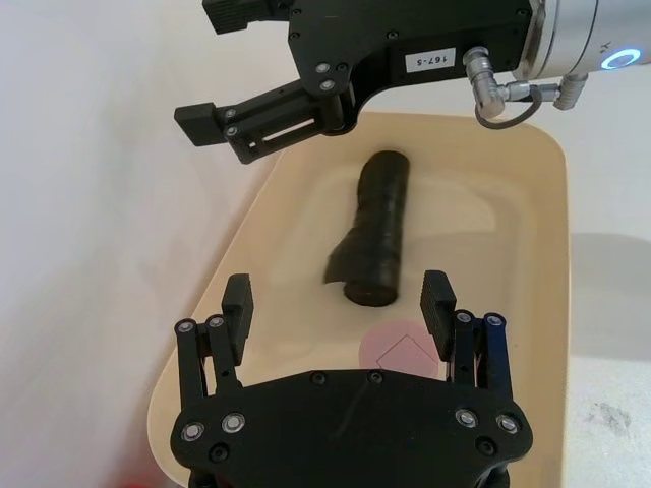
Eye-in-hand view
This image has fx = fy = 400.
**Question:** How far does the spot at pixel [183, 280] lie from the point of view of this shot? Give it in millimeters. Number only.
**Answer:** 325

**Question:** distance from camera to the spot at pixel [181, 263]? Give it in millimeters. Number only.
**Answer:** 322

**Question:** Which is closer to where the photo was taken from, the spot at pixel [271, 360] or the spot at pixel [487, 419]?
**Answer:** spot at pixel [487, 419]

**Question:** In terms of depth, which comes first from the camera: the spot at pixel [463, 467] or the spot at pixel [269, 368]?
**Answer:** spot at pixel [463, 467]

**Question:** Along the viewing direction, how far away is the spot at pixel [432, 202]? Give it in millimeters. Number only.
**Answer:** 422

**Question:** Distance of the spot at pixel [487, 419] relative to the spot at pixel [269, 368]? Give it in millimeters. Number only.
**Answer:** 262

